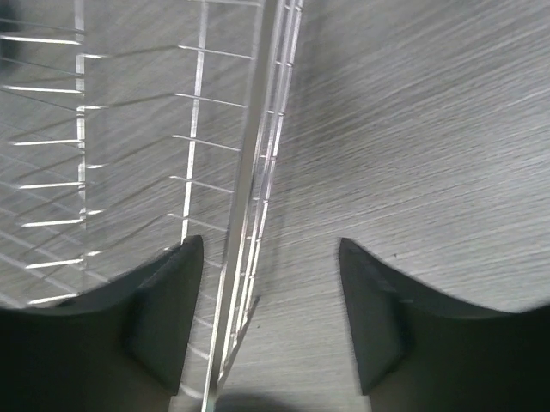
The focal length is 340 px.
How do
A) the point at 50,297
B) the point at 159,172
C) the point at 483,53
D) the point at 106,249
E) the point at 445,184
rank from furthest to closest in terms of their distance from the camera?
the point at 50,297 → the point at 106,249 → the point at 159,172 → the point at 445,184 → the point at 483,53

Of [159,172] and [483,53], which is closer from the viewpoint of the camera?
[483,53]

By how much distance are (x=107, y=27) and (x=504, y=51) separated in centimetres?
28.6

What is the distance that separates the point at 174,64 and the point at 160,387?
236 millimetres

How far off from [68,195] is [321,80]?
0.278m

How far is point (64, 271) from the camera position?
0.372 m

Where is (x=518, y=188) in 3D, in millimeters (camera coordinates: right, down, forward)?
(145, -10, 199)

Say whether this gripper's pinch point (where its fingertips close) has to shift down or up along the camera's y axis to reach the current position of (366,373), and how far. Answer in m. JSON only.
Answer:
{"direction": "down", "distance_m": 0.034}

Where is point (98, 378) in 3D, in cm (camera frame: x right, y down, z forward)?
(-3.5, 3.5, 6.6)

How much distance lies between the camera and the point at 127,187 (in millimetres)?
308

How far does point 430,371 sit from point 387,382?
25 millimetres

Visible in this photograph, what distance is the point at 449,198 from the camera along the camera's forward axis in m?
0.213

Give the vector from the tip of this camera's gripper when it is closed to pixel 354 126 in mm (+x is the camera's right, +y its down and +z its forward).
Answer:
(55, -71, 74)

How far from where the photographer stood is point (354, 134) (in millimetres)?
225

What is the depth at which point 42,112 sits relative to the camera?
324 millimetres

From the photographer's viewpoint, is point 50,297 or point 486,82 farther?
point 50,297

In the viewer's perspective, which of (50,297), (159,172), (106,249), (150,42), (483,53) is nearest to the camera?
(483,53)

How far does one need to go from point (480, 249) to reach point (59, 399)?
0.755 feet

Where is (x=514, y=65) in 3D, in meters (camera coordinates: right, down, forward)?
(0.132, -0.078, 0.185)

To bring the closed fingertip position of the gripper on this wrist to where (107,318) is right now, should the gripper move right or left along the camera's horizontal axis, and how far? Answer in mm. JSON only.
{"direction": "left", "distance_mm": 31}

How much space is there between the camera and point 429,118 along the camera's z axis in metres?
0.207

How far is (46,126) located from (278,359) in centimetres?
31.3

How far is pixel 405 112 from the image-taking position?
0.211 m

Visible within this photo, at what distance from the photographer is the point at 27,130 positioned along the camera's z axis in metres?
0.338

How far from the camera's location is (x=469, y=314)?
0.066 metres

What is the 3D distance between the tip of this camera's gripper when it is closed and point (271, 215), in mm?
113

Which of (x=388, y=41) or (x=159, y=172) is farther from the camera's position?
(x=159, y=172)
